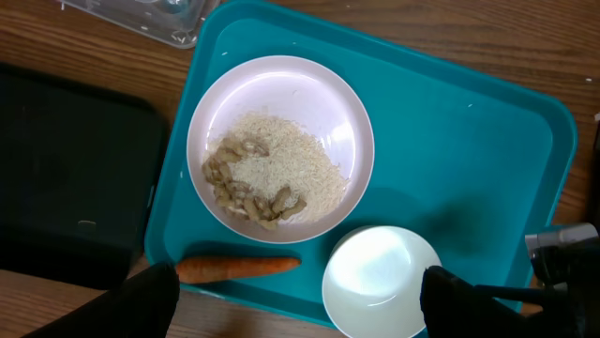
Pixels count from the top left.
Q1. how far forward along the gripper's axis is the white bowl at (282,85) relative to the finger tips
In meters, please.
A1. around 0.246 meters

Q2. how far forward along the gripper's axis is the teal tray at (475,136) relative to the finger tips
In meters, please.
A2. around 0.243 meters

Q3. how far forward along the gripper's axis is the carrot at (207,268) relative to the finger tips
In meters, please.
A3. around 0.156 meters

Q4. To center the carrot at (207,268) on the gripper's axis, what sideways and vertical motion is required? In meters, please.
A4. left 0.092 meters / down 0.148 meters

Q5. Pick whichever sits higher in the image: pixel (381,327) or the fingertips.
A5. the fingertips

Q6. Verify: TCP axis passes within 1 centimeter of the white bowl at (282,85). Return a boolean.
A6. false

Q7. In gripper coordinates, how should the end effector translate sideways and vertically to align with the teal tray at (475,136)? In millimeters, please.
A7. right 191 millimeters / down 41 millimeters

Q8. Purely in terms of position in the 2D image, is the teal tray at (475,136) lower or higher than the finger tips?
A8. higher

